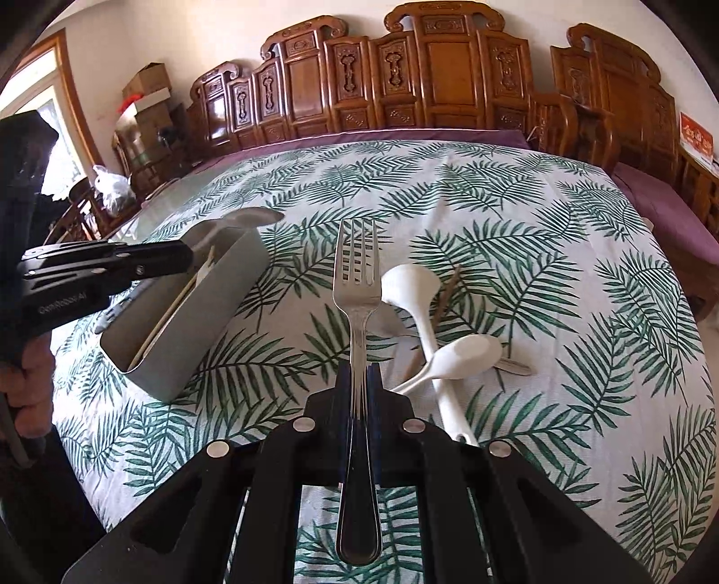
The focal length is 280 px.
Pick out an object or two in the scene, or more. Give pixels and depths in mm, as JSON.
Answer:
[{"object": "brown chopstick", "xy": [447, 295], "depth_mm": 225}, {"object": "metal fork", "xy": [357, 270], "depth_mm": 161}]

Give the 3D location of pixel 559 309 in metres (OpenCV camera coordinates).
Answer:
(0.172, 0.005, 0.191)

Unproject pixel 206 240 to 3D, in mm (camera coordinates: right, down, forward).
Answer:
(-198, -83, 319)

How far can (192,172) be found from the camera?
4.470 ft

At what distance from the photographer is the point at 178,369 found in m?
0.20

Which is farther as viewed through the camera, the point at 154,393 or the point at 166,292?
the point at 166,292

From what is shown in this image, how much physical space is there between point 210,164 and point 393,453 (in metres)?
1.82

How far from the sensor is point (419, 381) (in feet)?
0.56

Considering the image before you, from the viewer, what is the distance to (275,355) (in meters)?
0.22

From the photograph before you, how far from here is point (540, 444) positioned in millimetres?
130

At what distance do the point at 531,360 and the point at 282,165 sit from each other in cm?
60.6

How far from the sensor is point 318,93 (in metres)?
1.06

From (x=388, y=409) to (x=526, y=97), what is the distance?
4.143ft

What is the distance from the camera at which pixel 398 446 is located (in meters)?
0.07

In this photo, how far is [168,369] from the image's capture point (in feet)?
0.62

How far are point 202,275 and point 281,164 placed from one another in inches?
16.38

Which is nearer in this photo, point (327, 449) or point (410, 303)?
point (327, 449)

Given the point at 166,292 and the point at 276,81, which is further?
the point at 276,81
